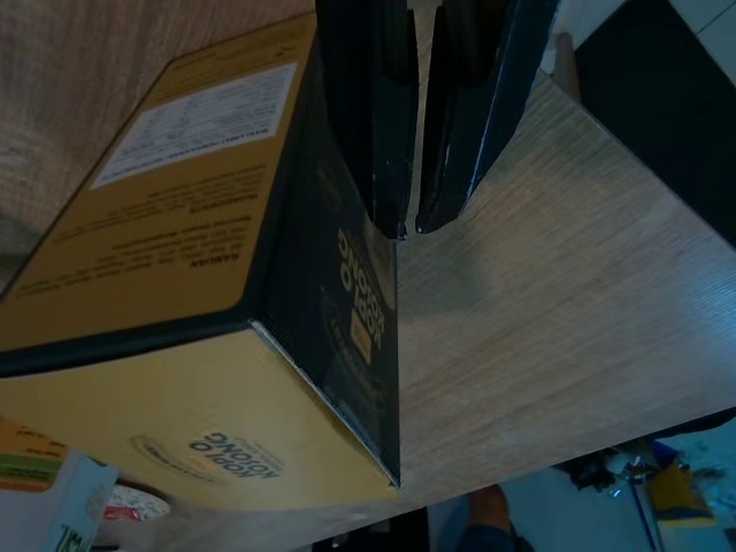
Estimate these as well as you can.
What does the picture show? A dark two-fingered gripper is above a wooden surface beside a large yellow and black box, with other items and part of a person at the edges.
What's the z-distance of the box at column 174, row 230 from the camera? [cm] 10.8cm
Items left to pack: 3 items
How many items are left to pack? There are 3 items left to pack.
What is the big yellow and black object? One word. Box
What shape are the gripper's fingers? Long and tapered
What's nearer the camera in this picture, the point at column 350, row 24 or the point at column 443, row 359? the point at column 350, row 24
